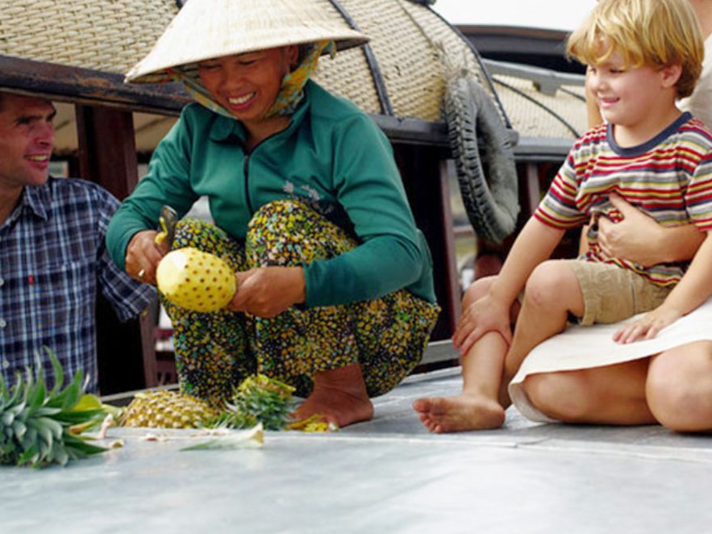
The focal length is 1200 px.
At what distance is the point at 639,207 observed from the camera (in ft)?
8.25

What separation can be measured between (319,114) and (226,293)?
0.54 meters

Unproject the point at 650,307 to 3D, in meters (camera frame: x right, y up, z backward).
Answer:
(0.63, -0.09, -2.55)

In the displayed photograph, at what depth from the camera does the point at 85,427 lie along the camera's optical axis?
2.05 meters

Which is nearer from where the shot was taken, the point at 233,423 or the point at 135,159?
the point at 233,423

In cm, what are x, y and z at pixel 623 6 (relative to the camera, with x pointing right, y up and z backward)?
(56, 54, -248)

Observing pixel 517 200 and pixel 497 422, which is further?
pixel 517 200

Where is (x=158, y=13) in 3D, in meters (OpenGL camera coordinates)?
(-0.61, 0.78, -3.75)

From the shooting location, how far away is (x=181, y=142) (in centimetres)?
289

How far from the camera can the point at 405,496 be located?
4.80ft

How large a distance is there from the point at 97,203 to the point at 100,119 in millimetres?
501

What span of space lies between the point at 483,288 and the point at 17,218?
135cm

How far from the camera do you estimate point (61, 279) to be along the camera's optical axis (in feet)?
10.8

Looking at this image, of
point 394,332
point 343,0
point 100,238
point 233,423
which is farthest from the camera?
point 343,0

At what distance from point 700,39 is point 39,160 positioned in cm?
179

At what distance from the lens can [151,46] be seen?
12.1ft

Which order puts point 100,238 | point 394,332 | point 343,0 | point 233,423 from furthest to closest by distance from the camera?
point 343,0
point 100,238
point 394,332
point 233,423

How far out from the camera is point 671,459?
1618mm

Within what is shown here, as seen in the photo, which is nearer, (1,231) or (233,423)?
(233,423)

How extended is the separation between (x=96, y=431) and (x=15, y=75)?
1369 mm

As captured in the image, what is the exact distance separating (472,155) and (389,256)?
7.17ft

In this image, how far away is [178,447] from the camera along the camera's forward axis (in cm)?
198

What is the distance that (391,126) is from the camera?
4408 mm
